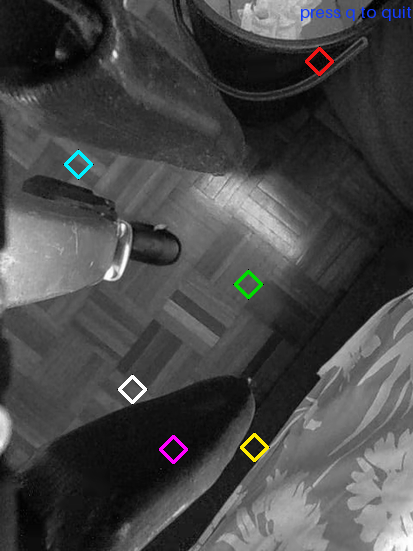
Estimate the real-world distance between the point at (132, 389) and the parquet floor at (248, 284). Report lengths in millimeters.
296

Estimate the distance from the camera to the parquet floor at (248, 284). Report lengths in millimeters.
648

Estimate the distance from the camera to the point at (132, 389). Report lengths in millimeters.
660

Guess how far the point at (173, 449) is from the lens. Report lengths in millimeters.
69

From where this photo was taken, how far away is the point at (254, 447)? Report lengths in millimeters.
536

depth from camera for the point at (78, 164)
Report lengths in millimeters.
645

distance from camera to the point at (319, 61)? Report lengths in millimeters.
405

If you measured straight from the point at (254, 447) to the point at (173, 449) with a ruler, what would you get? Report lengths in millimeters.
527

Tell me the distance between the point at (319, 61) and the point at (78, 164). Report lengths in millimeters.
447

